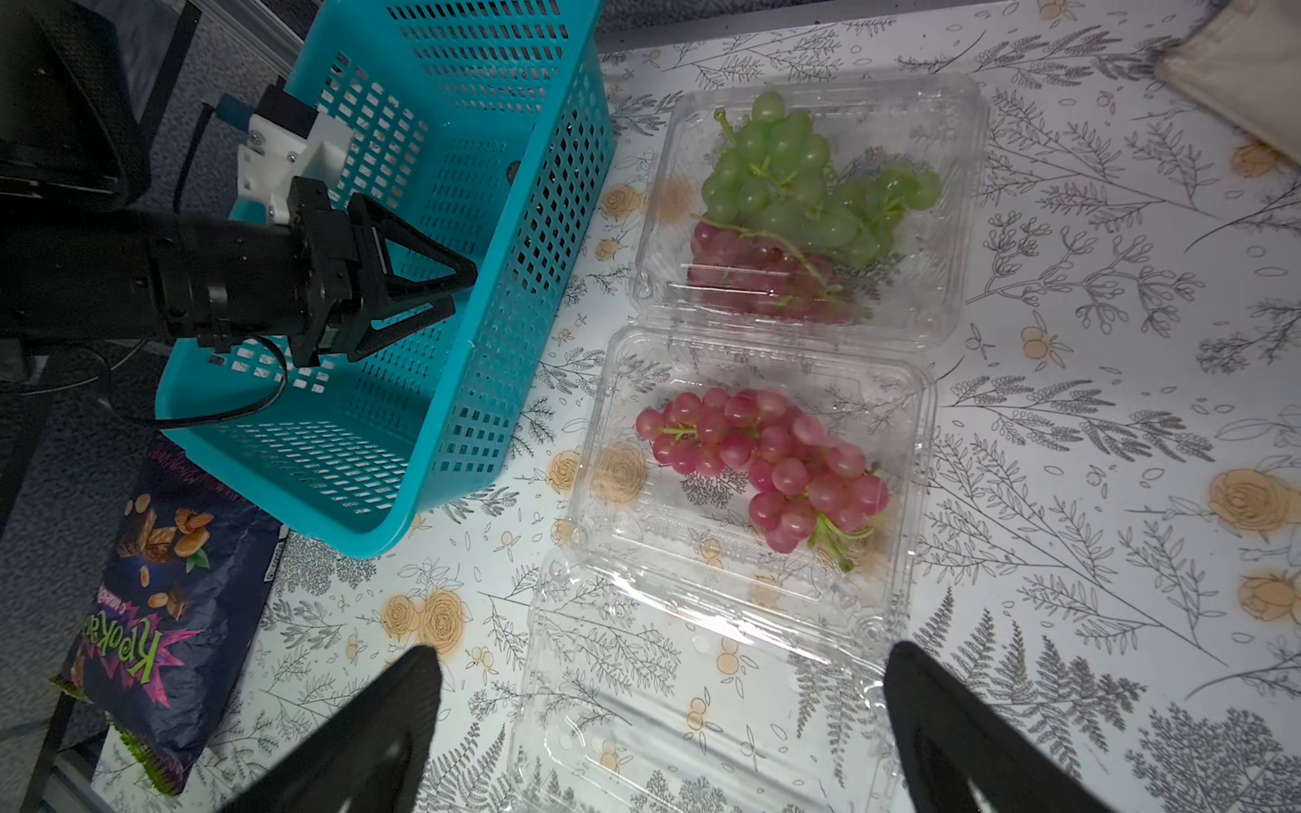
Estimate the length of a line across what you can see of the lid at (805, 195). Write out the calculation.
True span ≈ 21.2 cm
Opposite edges: (657, 173), (971, 220)
Span in the image = √((971 − 657)² + (220 − 173)²) = 317 px
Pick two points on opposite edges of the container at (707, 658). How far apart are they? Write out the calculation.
True span ≈ 21.1 cm
Opposite edges: (591, 423), (925, 468)
Span in the image = √((925 − 591)² + (468 − 423)²) = 337 px
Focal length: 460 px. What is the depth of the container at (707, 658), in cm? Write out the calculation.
Depth = focal length × true span / span in the image = 460 × 21.1 / 337 = 28.8 cm
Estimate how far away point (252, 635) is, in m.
0.394
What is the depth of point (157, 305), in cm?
21.3
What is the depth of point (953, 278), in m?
0.269
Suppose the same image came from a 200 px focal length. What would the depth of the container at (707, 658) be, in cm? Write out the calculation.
Depth = focal length × true span / span in the image = 200 × 21.1 / 337 = 12.5 cm
